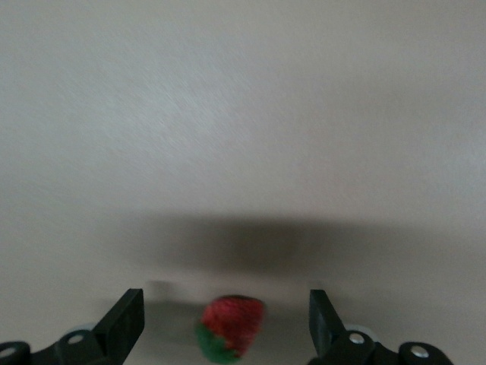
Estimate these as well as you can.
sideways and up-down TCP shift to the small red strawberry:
0.0 inches to the right, 0.6 inches down
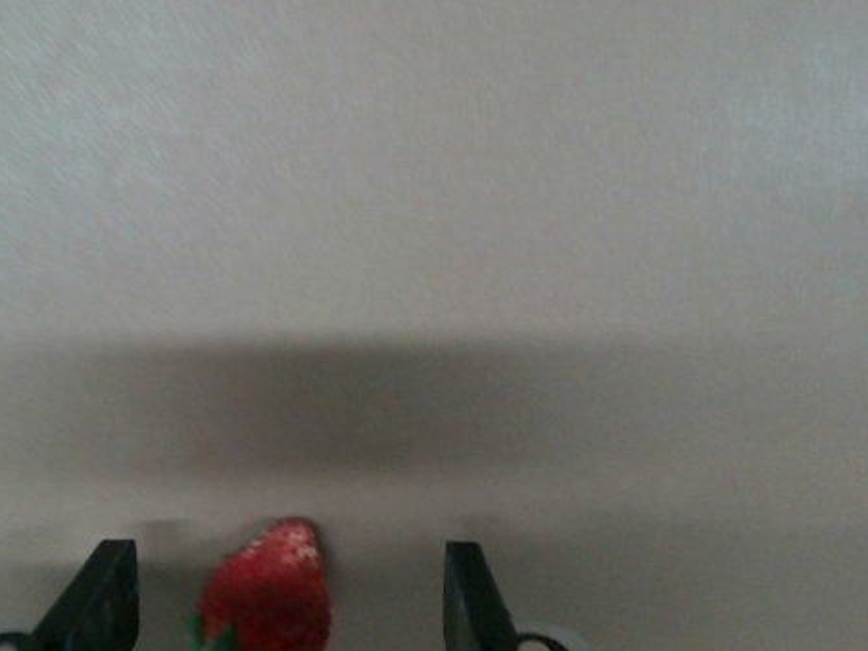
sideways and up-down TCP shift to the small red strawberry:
0.2 inches to the left, 0.3 inches down
